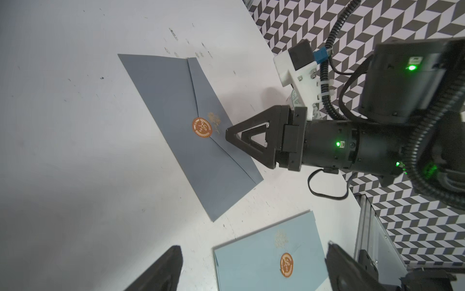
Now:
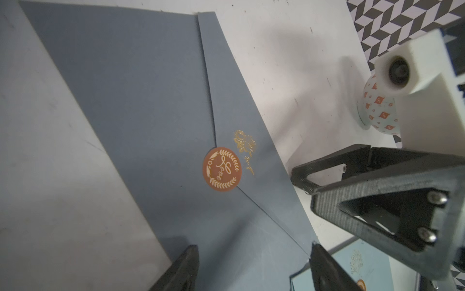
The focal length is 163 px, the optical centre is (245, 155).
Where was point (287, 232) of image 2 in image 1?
[211, 215]
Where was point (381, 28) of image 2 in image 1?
hidden
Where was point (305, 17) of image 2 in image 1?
[228, 63]
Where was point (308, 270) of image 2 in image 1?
[231, 243]
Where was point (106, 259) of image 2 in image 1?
[59, 234]
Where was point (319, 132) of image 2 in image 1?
hidden
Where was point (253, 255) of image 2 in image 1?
[180, 232]
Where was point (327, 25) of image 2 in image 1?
[249, 66]
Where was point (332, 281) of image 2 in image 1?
on the gripper
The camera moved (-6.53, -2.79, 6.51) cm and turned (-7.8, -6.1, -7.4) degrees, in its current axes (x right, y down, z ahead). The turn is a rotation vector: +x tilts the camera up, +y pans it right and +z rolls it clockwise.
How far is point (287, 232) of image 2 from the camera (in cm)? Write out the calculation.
Same point in image 1: (211, 215)
Lens distortion: small, but non-square pixels can throw off triangulation
Estimated depth ≈ 14.9 cm
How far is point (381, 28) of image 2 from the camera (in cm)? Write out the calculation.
Same point in image 1: hidden, so can't triangulate
Estimated depth ≈ 38.8 cm
